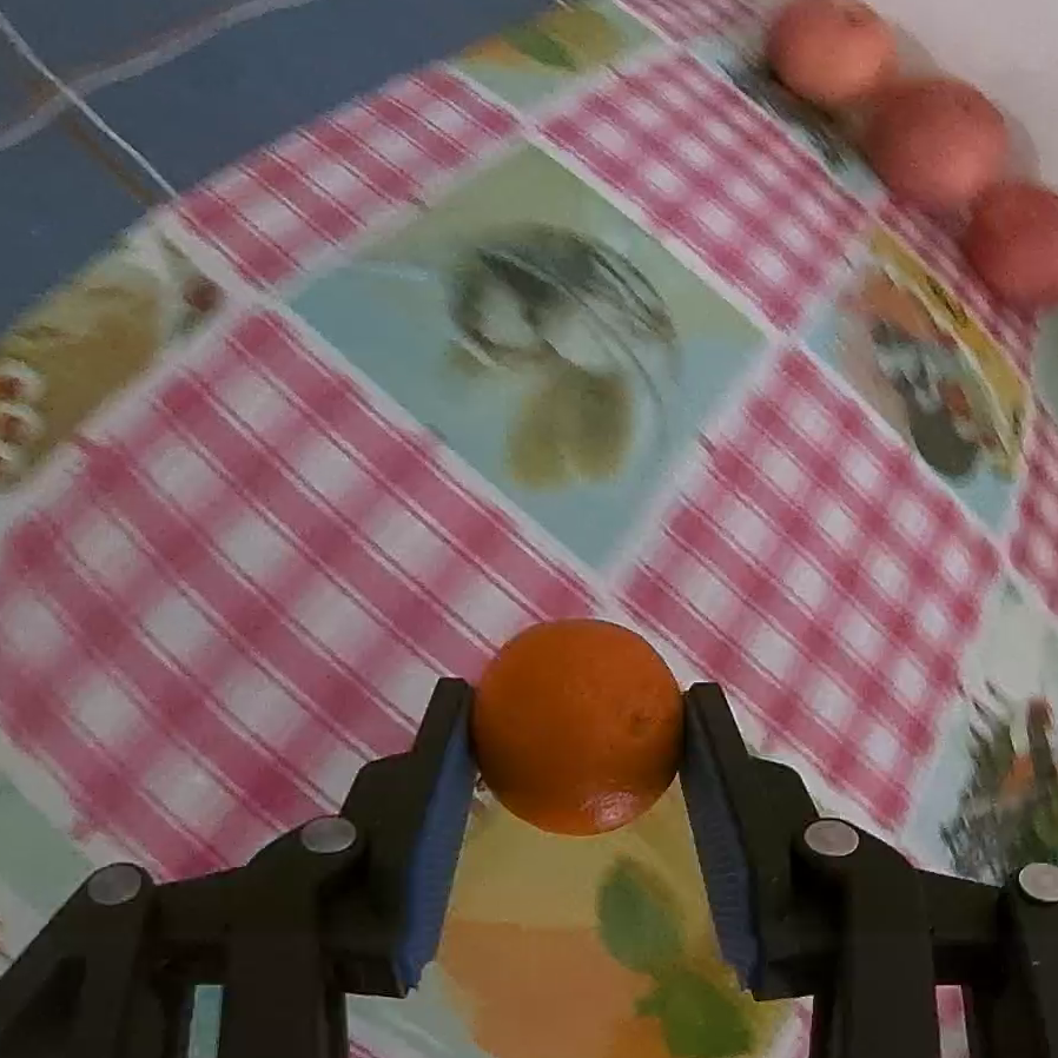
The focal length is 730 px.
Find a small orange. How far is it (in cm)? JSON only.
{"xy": [580, 708], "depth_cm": 9.8}
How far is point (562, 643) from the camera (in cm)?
10.5
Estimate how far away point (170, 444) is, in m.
0.158
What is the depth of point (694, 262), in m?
0.245
